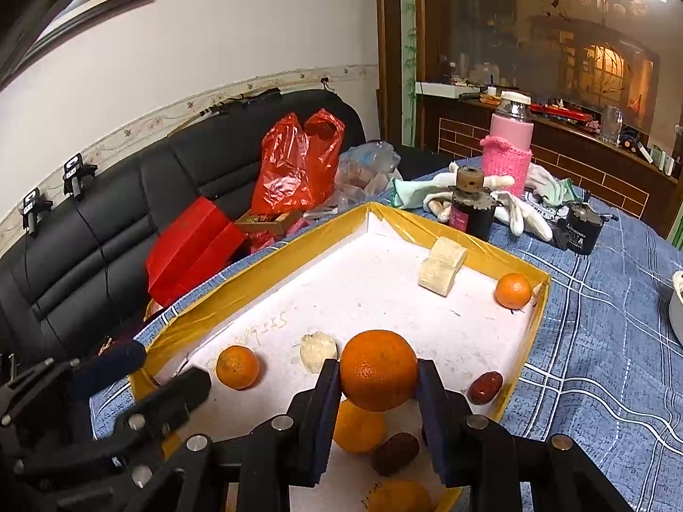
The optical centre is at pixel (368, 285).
**Question:** What is the camera-relative position of the pink flask, in meters, with the axes x right, y down, z forward?
**Answer:** 0.192, -0.213, 0.350

**Question:** Using a camera-centered coordinate system with x right, y down, z forward, where is the dark bottle, in meters?
**Answer:** 0.111, -0.103, 0.316

